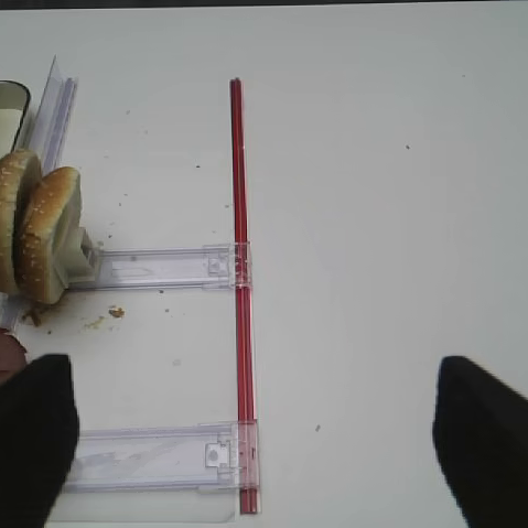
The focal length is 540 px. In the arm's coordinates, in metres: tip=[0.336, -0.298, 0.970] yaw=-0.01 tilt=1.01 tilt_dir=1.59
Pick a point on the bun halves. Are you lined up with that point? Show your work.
Bun halves: pixel (29, 230)
Spot straight below the gripper: below the picture
Error right in the picture ≈ -0.121 m
Error up in the picture ≈ 0.131 m
Picture right, in the arm's axes = (cos(yaw), sin(yaw)) = (cos(-0.01), sin(-0.01)) = (1.000, -0.010)
Picture up, in the arm's axes = (-sin(yaw), cos(yaw)) = (0.010, 1.000)
Move = error right · picture right + error up · picture up = -0.121 · (1.000, -0.010) + 0.131 · (0.010, 1.000) = (-0.120, 0.132) m
Target = tip + move = (0.336, -0.298) + (-0.120, 0.132) = (0.216, -0.166) m
Length of the move = √((-0.120)² + 0.132²) = 0.178 m
Lined up (within 0.02 m)? 0.178 ≥ 0.02, so no
